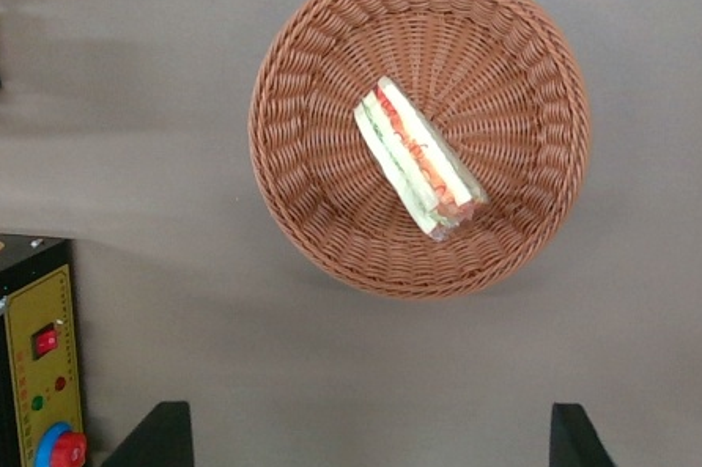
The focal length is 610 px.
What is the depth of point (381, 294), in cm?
56.3
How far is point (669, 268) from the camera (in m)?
0.605
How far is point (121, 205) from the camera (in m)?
0.606
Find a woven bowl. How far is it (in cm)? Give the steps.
Position in the image: (482, 60)
Endpoints: (300, 9), (539, 248)
Span in the image = √((539 - 300)² + (248 - 9)²) = 338 px
True span ≈ 28.9 cm
Distance from the camera = focal length × true span / span in the image = 610 × 28.9 / 338 = 52.2 cm
